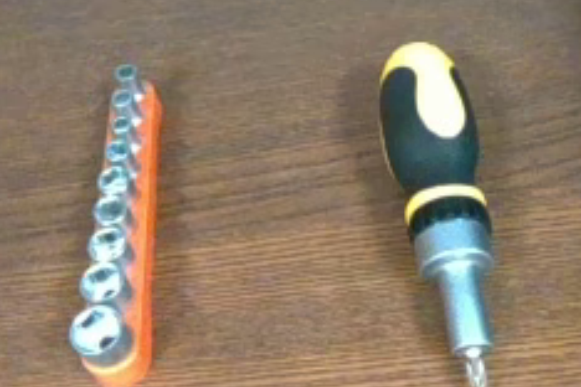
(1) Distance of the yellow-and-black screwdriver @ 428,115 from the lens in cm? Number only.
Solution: 24.7
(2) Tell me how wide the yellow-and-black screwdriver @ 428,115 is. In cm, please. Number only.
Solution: 2.2
